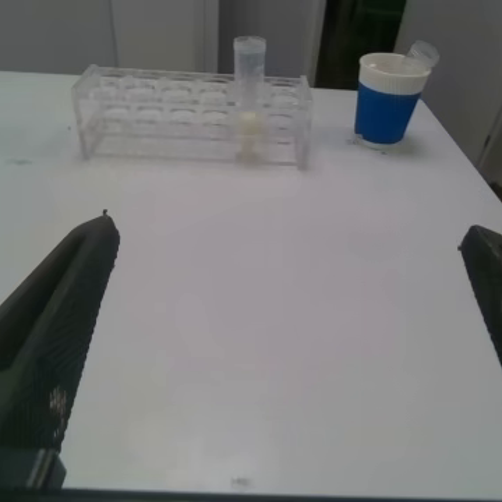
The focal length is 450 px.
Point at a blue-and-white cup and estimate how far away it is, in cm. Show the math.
Pixel: (392, 77)
Opposite edges: (388, 145), (396, 55)
Span in the image = √((396 - 388)² + (145 - 55)²) = 90 px
Actual span ≈ 10.1 cm
Distance = focal length · actual span / span in the image = 450 · 10.1 / 90 = 50.5 cm
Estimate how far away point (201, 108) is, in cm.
48.4
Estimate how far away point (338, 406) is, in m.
0.27
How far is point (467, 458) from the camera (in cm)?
25.5
